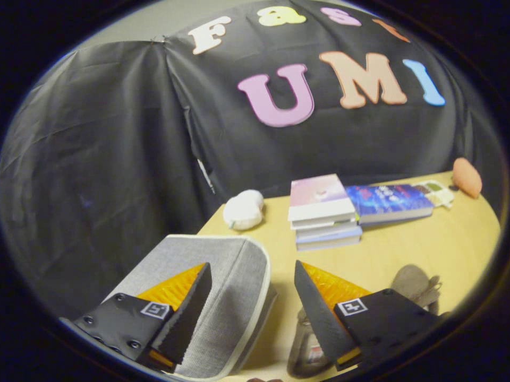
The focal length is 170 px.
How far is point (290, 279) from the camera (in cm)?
33.8
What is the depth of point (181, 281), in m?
0.10
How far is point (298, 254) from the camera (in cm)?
40.3
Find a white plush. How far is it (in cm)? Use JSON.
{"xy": [243, 208], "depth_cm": 54.7}
